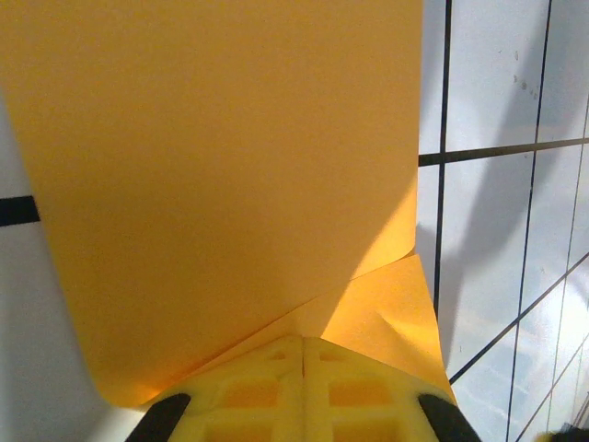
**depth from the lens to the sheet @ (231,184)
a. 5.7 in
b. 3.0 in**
b

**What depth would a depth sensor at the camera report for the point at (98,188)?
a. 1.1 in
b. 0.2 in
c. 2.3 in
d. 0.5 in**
c

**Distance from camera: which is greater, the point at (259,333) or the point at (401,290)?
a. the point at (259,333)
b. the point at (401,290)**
b

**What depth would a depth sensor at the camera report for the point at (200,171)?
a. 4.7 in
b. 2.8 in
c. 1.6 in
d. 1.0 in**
b

